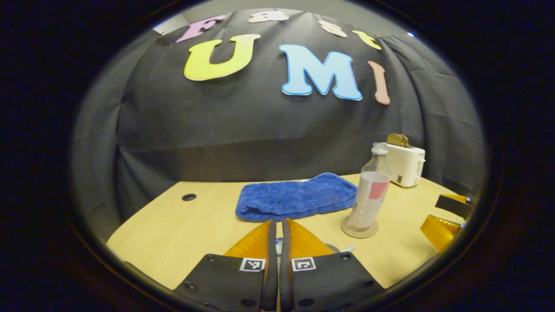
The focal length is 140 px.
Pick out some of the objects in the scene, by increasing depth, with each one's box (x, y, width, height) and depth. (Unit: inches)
1. clear glass bottle: [342, 143, 50, 94], 7.9 in
2. round coaster: [341, 217, 38, 21], 8.9 in
3. blue towel: [235, 173, 122, 49], 15.7 in
4. blue letter M: [278, 44, 84, 57], 18.9 in

